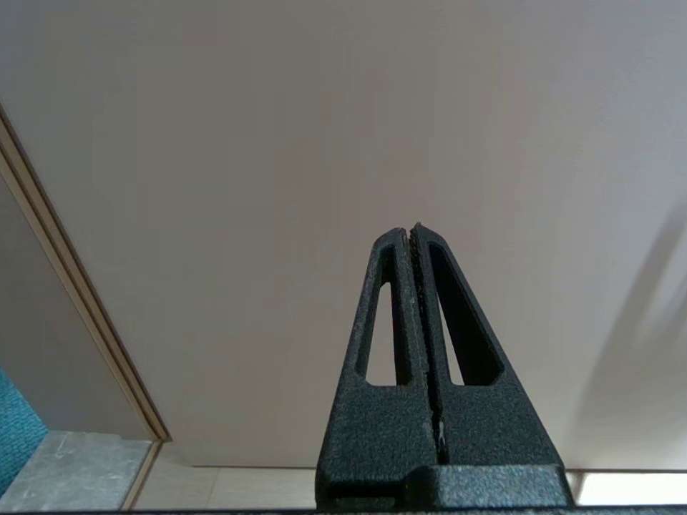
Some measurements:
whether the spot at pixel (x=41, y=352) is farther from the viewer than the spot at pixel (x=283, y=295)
yep
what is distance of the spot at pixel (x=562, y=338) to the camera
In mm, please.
approximately 634 mm
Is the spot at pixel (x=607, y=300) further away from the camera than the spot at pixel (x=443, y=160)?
yep
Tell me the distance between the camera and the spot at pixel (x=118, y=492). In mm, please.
approximately 856 mm
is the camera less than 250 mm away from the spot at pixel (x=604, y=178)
nope
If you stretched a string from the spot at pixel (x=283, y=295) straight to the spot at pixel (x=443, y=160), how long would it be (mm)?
approximately 276 mm
